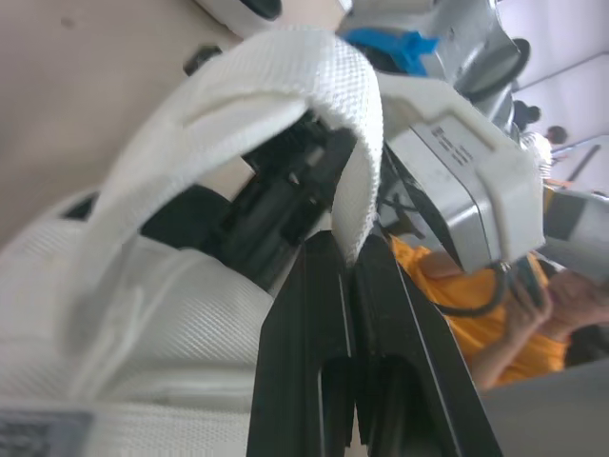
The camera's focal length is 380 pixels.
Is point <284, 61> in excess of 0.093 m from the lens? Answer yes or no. no
